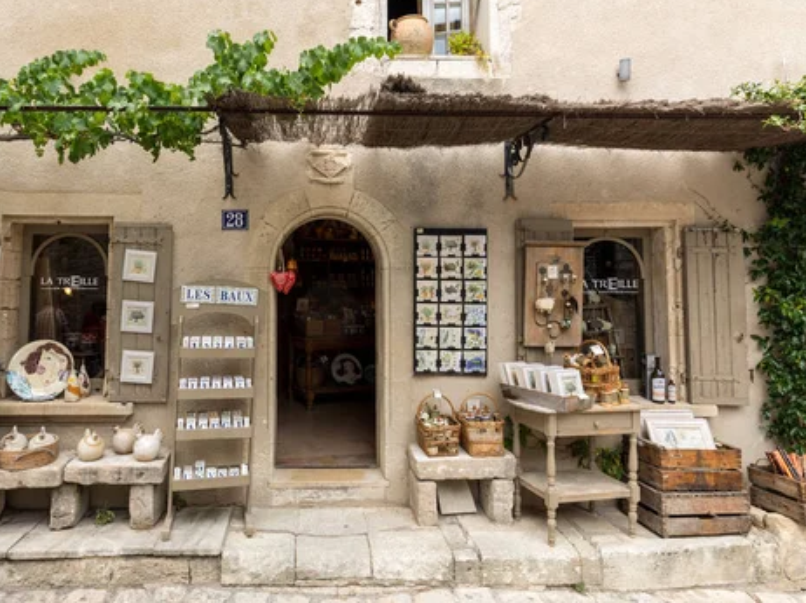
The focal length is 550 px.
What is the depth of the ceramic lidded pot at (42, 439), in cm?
389.7
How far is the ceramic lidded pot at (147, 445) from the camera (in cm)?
386.7
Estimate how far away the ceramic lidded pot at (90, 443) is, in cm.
387.5
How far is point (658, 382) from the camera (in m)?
4.520
